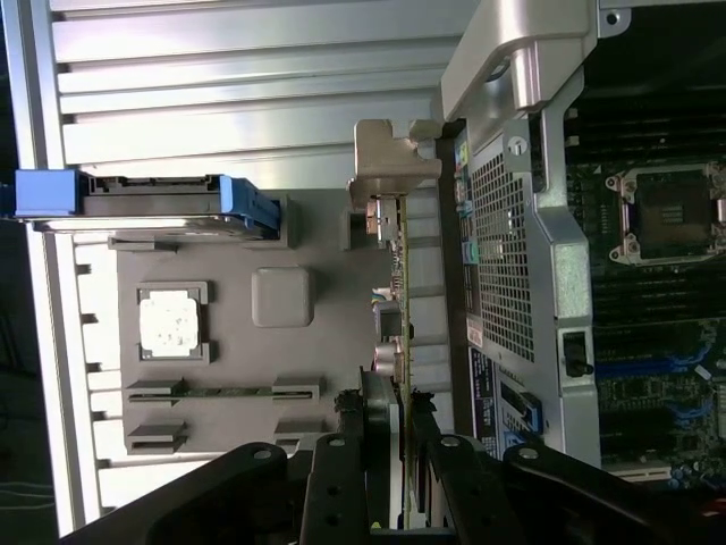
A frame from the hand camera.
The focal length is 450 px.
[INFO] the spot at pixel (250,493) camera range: 9.1 centimetres
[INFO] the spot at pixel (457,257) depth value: 34.2 centimetres
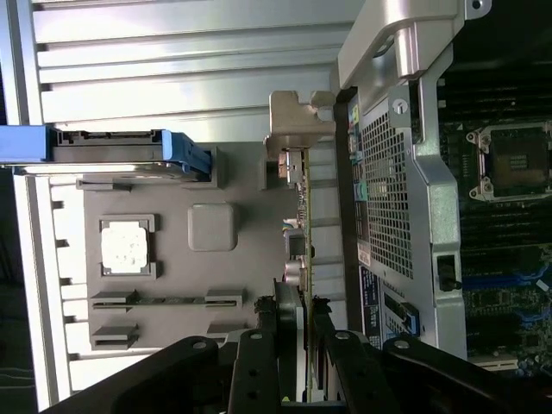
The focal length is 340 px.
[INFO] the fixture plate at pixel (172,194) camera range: 34.1 centimetres
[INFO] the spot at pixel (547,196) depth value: 33.3 centimetres
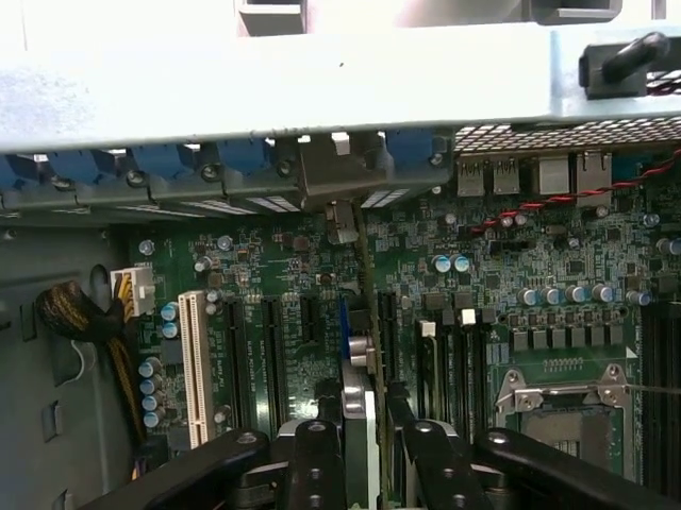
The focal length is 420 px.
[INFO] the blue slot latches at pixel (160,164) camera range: 10.2 centimetres
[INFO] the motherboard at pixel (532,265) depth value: 22.4 centimetres
